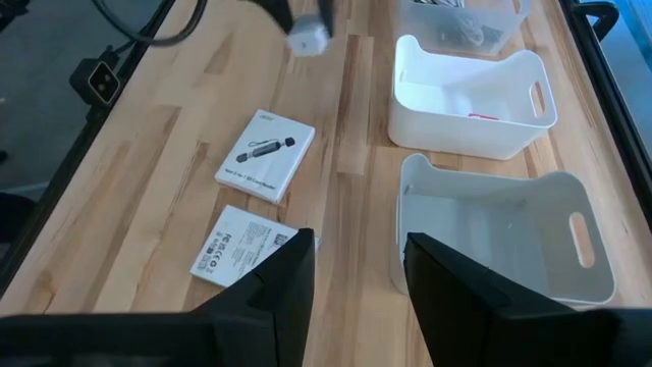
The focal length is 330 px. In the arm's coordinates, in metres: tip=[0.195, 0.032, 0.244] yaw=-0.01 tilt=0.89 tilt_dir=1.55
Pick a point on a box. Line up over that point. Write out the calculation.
Box: pixel (257, 169)
Going straight down, the gripper lands at: (337, 332)
Offset right in the image ≈ -0.099 m
Offset up in the image ≈ 0.179 m
Image right, in the arm's axes = (cos(yaw), sin(yaw)) = (cos(-0.01), sin(-0.01)) = (1.000, -0.010)
Image up, in the arm's axes = (-sin(yaw), cos(yaw)) = (0.010, 1.000)
Move = offset right × image right + offset up × image up = -0.099 × (1.000, -0.010) + 0.179 × (0.010, 1.000) = (-0.097, 0.180) m
Goal = tip + move = (0.195, 0.032) + (-0.097, 0.180) = (0.098, 0.212) m
Length of the move = √((-0.097)² + 0.180²) = 0.204 m
Already lined up (within 0.02 m)? 0.204 ≥ 0.02, so no
